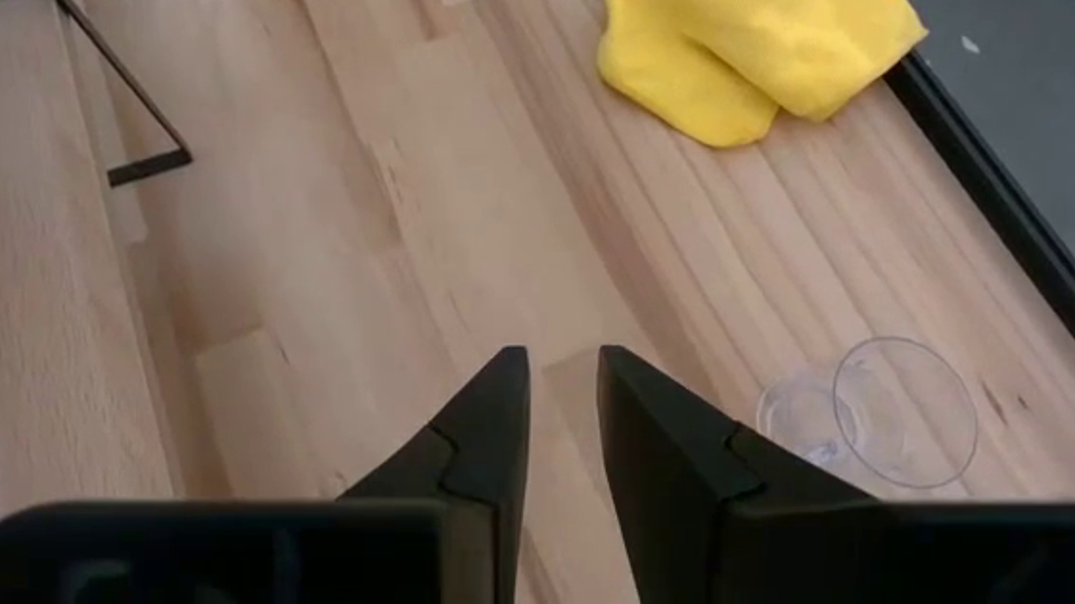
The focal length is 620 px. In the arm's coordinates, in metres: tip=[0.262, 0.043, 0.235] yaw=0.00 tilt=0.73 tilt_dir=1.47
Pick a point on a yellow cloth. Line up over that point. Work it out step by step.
Yellow cloth: at (736, 41)
Spot straight below the gripper: (489, 460)
Gap right in the picture ≈ 0.161 m
Gap up in the picture ≈ 0.270 m
Picture right, in the arm's axes = (cos(yaw), sin(yaw)) = (cos(0.00), sin(0.00)) = (1.000, 0.000)
Picture up, in the arm's axes = (-sin(yaw), cos(yaw)) = (0.000, 1.000)
Move = gap right * picture right + gap up * picture up = 0.161 * (1.000, 0.000) + 0.270 * (0.000, 1.000) = (0.161, 0.270) m
Target = tip + move = (0.262, 0.043) + (0.161, 0.270) = (0.423, 0.313) m
Length of the move = sqrt(0.161^2 + 0.270^2) = 0.314 m
Lined up to begin with (within 0.02 m)? 0.314 >= 0.02, so no
